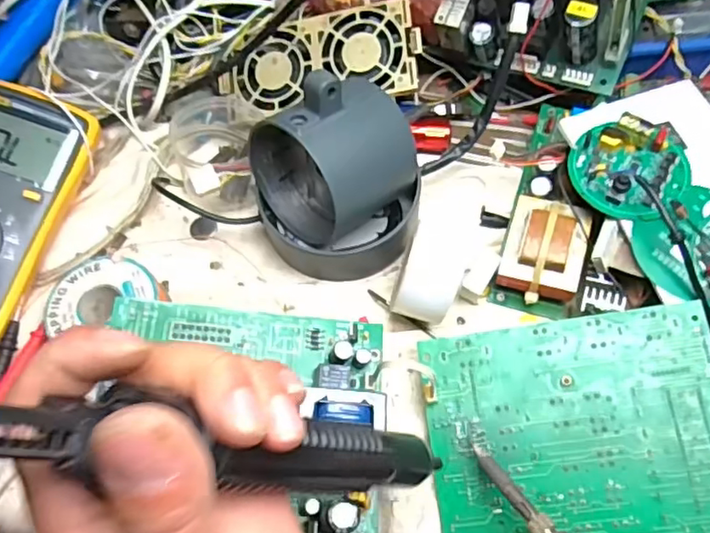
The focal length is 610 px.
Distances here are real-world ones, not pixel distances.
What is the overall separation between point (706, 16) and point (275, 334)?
14.45 inches

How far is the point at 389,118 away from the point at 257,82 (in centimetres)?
13.3

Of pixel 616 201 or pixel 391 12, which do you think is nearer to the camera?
pixel 616 201

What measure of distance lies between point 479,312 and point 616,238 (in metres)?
0.095

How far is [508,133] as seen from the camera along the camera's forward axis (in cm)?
45.6

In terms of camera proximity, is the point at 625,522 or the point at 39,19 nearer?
the point at 625,522

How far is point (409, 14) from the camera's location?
0.421m

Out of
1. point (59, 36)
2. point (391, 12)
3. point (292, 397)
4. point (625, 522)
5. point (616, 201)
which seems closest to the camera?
point (292, 397)

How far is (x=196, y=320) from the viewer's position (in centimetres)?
36.0

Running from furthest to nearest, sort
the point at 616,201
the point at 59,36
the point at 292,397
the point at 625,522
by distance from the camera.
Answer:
the point at 59,36
the point at 616,201
the point at 625,522
the point at 292,397

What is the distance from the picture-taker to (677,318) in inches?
13.31

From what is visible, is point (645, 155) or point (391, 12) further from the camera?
point (391, 12)

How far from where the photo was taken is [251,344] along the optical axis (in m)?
0.362

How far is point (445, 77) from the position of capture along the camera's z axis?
491 millimetres

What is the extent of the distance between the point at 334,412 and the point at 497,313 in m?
0.137

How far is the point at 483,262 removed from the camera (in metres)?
0.386

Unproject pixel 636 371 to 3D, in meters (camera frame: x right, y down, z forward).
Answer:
(0.155, 0.058, 0.333)

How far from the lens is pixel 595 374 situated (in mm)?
336

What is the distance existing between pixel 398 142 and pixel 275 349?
0.474 feet

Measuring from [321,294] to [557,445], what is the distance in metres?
0.172

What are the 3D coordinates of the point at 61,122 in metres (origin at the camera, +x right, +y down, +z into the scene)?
(-0.197, -0.096, 0.417)

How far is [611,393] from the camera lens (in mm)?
332

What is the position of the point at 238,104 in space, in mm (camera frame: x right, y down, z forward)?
(-84, -116, 445)
